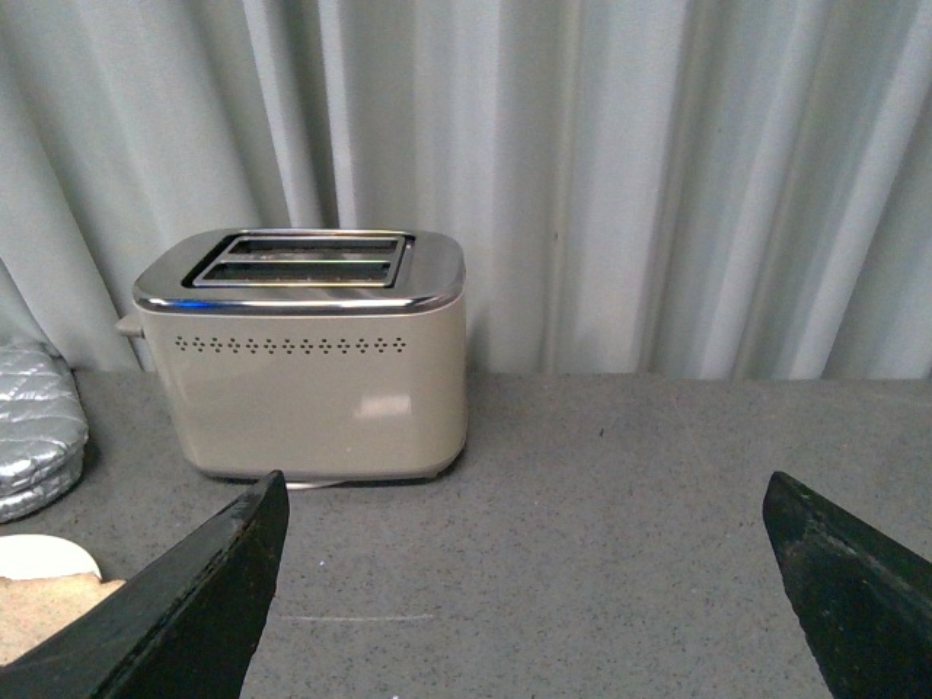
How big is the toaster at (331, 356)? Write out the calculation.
Real size ≈ 23.8 cm
Edge pixels: (152, 356), (463, 356)
Size in the image = 463 - 152 = 311 px
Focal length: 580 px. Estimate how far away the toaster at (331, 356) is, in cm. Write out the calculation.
Depth = focal length * real size / size in the image = 580 * 23.8 / 311 = 44.4 cm
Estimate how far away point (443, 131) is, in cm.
58.7
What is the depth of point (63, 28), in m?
0.513
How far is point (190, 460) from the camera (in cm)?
49.7
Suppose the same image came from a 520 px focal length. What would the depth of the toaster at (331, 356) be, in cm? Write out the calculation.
Depth = focal length * real size / size in the image = 520 * 23.8 / 311 = 39.8 cm
